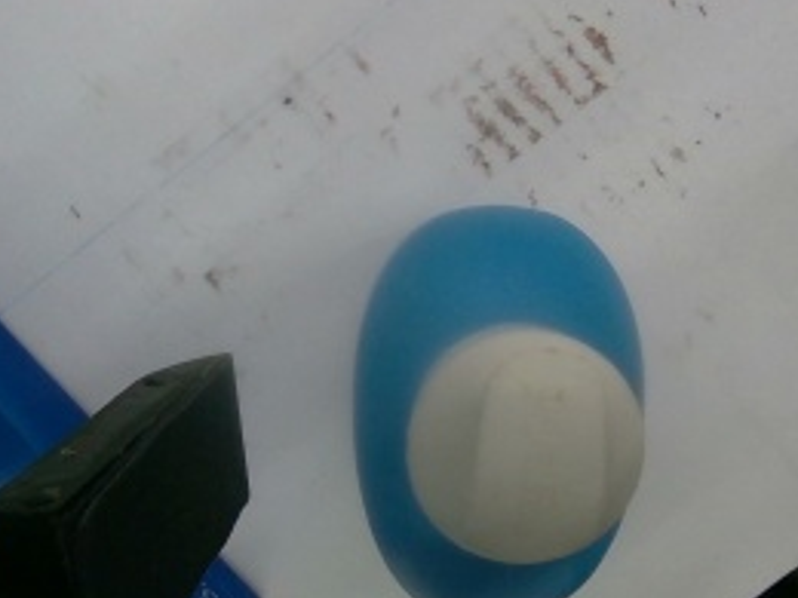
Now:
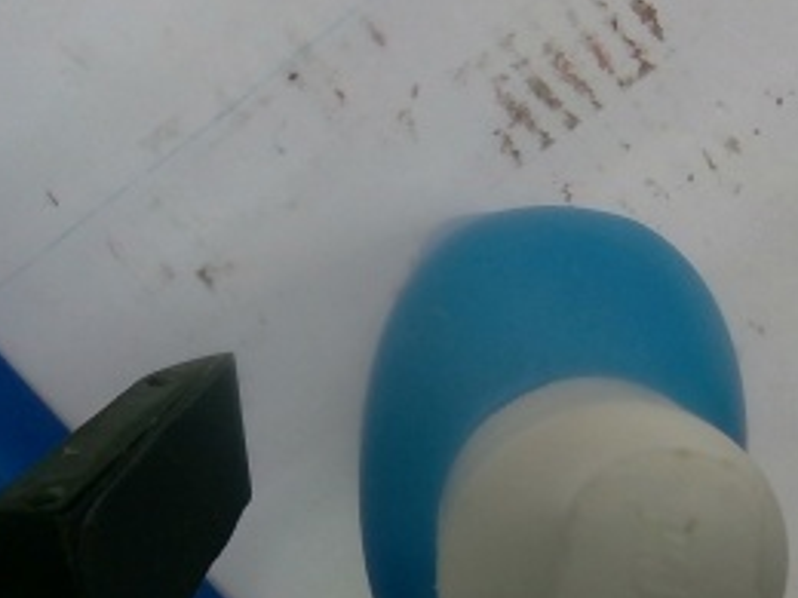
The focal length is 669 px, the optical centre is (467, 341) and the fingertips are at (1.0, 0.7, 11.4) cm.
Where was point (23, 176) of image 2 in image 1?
[48, 192]
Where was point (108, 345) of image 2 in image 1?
[126, 342]
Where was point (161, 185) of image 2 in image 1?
[171, 198]
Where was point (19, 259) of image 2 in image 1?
[46, 266]
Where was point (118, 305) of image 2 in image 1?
[134, 306]
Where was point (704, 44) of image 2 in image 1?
[650, 66]
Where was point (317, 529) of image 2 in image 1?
[317, 503]
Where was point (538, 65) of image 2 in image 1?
[504, 87]
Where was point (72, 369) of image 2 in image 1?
[93, 364]
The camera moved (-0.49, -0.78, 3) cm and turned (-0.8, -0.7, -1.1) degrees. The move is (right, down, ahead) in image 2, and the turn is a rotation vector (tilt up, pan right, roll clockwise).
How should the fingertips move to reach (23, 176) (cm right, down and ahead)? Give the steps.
Match in image 1: (48, 192)
Lens distortion: small
Corrected for the turn = (48, 192) rotated by (0.8, 0.7, 1.1) degrees = (61, 175)
Disparity in x = 61 - 23 = 38 px
Pixels from centre = 61 - 467 = -406 px
Depth = (focal length * move right - pixels from centre * move ahead) / disparity = (669 * (-0.49) - (-406) * 3) / 38 = (-327.81 - (-1218)) / 38 = 890.19 / 38 = 23.4 cm
Right of the camera ≈ -15.7 cm
Down from the camera ≈ -5.9 cm
From the fingertips = (right, down, depth) - fingertips = (-15.7, -5.9, 23.4) - (1.0, 0.7, 11.4) = (-16.7, -6.6, 12.0) cm
Between the fingers? no
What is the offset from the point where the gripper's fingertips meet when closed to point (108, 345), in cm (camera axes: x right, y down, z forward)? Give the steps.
Match in image 1: (126, 342)
Lens distortion: small
Corrected for the turn = (126, 342) rotated by (0.8, 0.7, 1.1) degrees = (136, 326)
Disparity in x = 136 - 108 = 28 px
Pixels from centre = 136 - 467 = -331 px
Depth = (focal length * move right - pixels from centre * move ahead) / disparity = (669 * (-0.49) - (-331) * 3) / 28 = (-327.81 - (-993)) / 28 = 665.19 / 28 = 23.8 cm
Right of the camera = (x - centre x) * depth / focal length = (108 - 467) * 23.8 / 669 = -12.8 cm
Down from the camera = (y - centre y) * depth / focal length = (345 - 341) * 23.8 / 669 = 0.1 cm
From the fingertips = (right, down, depth) - fingertips = (-12.8, 0.1, 23.8) - (1.0, 0.7, 11.4) = (-13.8, -0.6, 12.4) cm
Between the fingers? no
